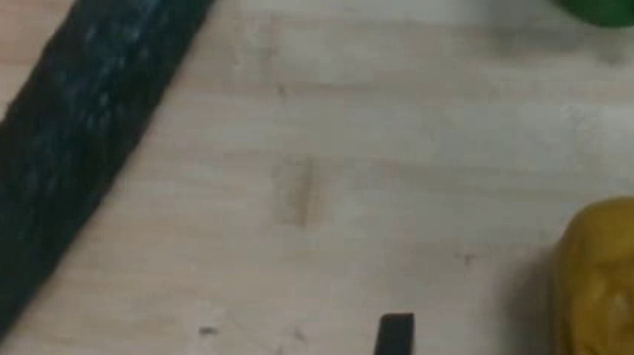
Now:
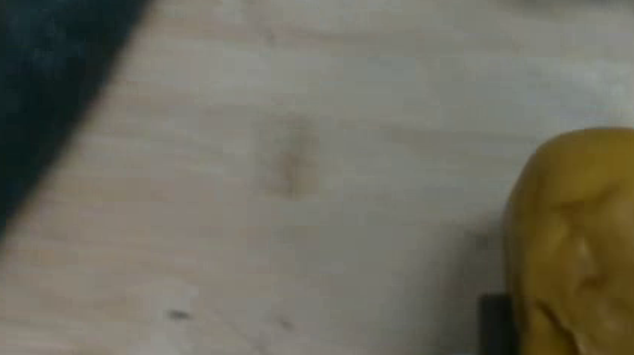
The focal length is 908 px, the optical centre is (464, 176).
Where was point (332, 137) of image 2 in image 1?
[338, 176]
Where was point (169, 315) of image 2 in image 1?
[198, 331]
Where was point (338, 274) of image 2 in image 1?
[346, 294]
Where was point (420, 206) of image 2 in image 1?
[416, 234]
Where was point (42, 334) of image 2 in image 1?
[93, 353]
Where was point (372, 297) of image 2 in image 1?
[376, 313]
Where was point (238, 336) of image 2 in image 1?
[262, 350]
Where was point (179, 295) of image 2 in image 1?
[210, 316]
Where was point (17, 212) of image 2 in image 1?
[68, 249]
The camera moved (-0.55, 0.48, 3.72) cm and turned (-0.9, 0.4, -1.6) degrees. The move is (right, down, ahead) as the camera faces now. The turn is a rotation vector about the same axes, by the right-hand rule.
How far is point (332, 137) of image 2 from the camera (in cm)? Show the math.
Match in image 1: (338, 176)
Lens distortion: small
With the camera's turn undone = (338, 176) rotated by (0.9, -0.4, 1.6) degrees = (332, 158)
Disparity in y = 158 - 137 = 21 px
Pixels from centre = 158 - 176 = -18 px
Depth = (focal length * move down - pixels from centre * move ahead) / disparity = (908 * 0.48 - (-18) * 3.72) / 21 = (435.84 - (-66.96)) / 21 = 502.8 / 21 = 23.9 cm
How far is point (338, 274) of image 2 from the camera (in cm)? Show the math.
Match in image 1: (346, 294)
Lens distortion: small
With the camera's turn undone = (346, 294) rotated by (0.9, -0.4, 1.6) degrees = (337, 276)
Disparity in y = 276 - 274 = 2 px, too small to triangulate
Depth ≈ 23.4 cm
